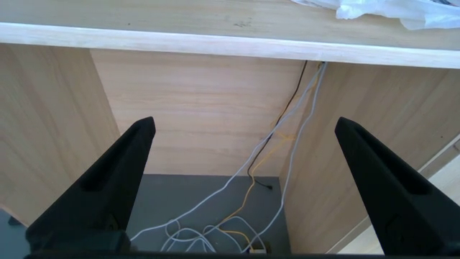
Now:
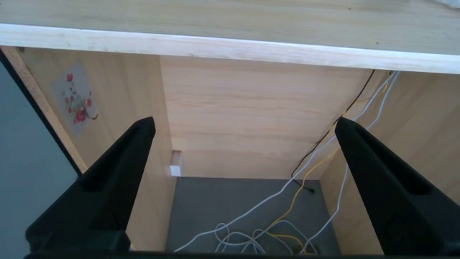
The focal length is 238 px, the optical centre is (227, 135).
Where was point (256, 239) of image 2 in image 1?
[205, 235]
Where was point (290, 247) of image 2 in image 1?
[238, 243]
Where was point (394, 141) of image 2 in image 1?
[325, 136]
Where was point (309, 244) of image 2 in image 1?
[258, 240]
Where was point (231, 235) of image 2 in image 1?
[181, 231]
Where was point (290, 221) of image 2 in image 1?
[243, 218]
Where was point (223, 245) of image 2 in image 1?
[171, 241]
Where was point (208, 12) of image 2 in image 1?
out of view
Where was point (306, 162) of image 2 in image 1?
[261, 159]
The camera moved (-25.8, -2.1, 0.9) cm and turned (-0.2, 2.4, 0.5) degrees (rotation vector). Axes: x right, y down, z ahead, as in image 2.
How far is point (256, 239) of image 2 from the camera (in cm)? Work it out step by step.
Same point in image 1: (205, 235)
Lens distortion: small
Without the rotation = (205, 235) rotated by (0.2, -2.4, -0.5) degrees = (196, 235)
Parallax in x = 196 − 256 = -60 px
Pixels from centre = 196 − 227 = -31 px
Depth = (focal length × move right − pixels from centre × move ahead) / parallax = (238 × (-25.8) − (-31) × 0.9) / (-60) = (-6140.4 − (-27.9)) / (-60) = -6112.5 / (-60) = 101.9 cm
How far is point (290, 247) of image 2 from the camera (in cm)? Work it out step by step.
Same point in image 1: (238, 243)
Lens distortion: small
Without the rotation = (238, 243) rotated by (0.2, -2.4, -0.5) degrees = (229, 242)
Parallax in x = 229 − 290 = -61 px
Pixels from centre = 229 − 227 = 2 px
Depth = (focal length × move right − pixels from centre × move ahead) / parallax = (238 × (-25.8) − 2 × 0.9) / (-61) = (-6140.4 − 1.8) / (-61) = -6142.2 / (-61) = 100.7 cm
